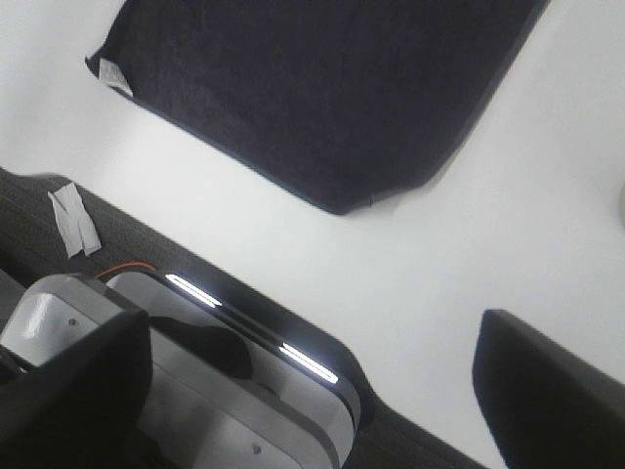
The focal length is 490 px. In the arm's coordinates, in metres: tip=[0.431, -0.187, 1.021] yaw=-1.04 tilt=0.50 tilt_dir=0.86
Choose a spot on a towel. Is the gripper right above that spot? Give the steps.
Towel: at (322, 88)
Where the gripper would land: (364, 292)
Offset right in the picture ≈ -0.034 m
Offset up in the picture ≈ 0.171 m
Picture right, in the arm's axes = (cos(yaw), sin(yaw)) = (cos(-1.04), sin(-1.04)) = (0.506, -0.862)
Picture up, in the arm's axes = (-sin(yaw), cos(yaw)) = (0.862, 0.506)
Move = offset right × picture right + offset up × picture up = -0.034 × (0.506, -0.862) + 0.171 × (0.862, 0.506) = (0.130, 0.116) m
Target = tip + move = (0.431, -0.187) + (0.130, 0.116) = (0.561, -0.071) m
Distance to move = √(0.130² + 0.116²) = 0.174 m
Lined up (within 0.02 m)? 0.174 ≥ 0.02, so no
